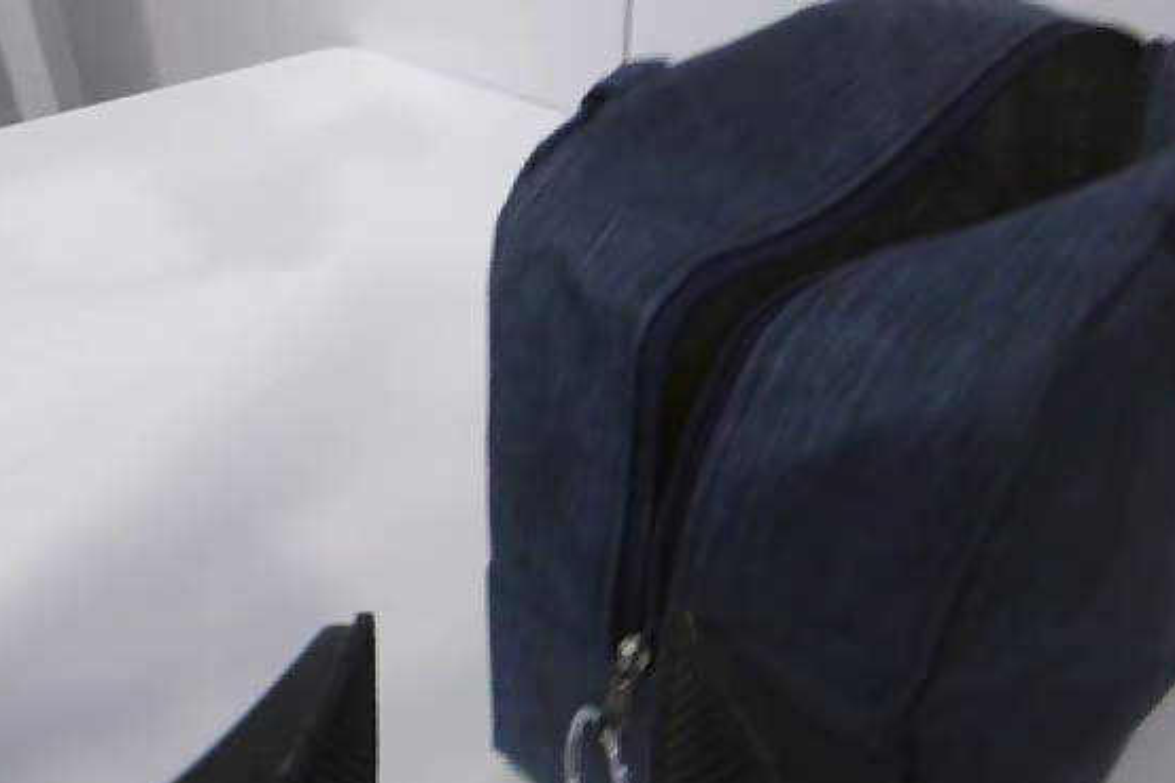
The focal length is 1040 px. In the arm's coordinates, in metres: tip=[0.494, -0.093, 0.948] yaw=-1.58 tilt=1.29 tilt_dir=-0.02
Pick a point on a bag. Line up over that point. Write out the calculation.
Bag: at (847, 276)
Going straight down, the gripper lands: below the image
Gap right in the image ≈ 0.061 m
Gap up in the image ≈ 0.089 m
Image right, in the arm's axes = (cos(yaw), sin(yaw)) = (cos(-1.58), sin(-1.58)) = (-0.009, -1.000)
Image up, in the arm's axes = (-sin(yaw), cos(yaw)) = (1.000, -0.009)
Move = gap right * image right + gap up * image up = 0.061 * (-0.009, -1.000) + 0.089 * (1.000, -0.009) = (0.088, -0.062) m
New position = tip + move = (0.494, -0.093) + (0.088, -0.062) = (0.582, -0.155) m
Distance to move = sqrt(0.088^2 + (-0.062)^2) = 0.108 m
Lined up to begin with (within 0.02 m)? 0.108 >= 0.02, so no
